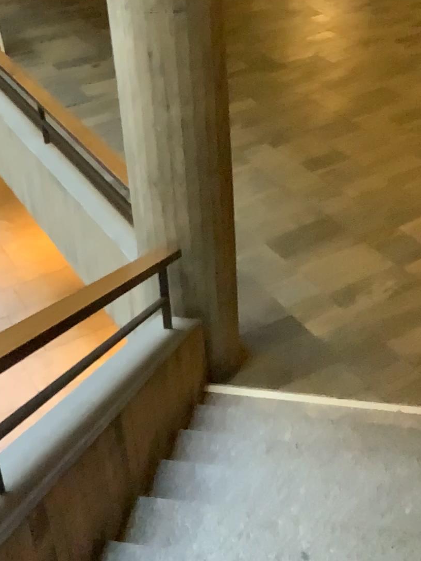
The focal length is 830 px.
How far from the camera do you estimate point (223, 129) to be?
4.03m

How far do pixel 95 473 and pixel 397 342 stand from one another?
2.68 metres

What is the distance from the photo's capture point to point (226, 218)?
4.27 m

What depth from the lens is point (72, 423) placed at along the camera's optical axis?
2777mm

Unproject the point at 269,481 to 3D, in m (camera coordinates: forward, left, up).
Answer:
(3.42, -0.24, -0.80)

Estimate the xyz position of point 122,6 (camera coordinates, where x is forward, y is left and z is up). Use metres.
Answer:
(3.53, 0.39, 1.20)

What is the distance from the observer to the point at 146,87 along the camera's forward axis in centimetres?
370

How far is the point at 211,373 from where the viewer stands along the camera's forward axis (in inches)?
182

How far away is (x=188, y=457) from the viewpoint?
3650 mm

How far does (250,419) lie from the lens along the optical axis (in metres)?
4.11

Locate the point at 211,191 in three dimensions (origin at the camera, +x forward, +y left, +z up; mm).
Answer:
(4109, -5, 443)

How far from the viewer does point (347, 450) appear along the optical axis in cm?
375

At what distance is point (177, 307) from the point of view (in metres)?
4.33
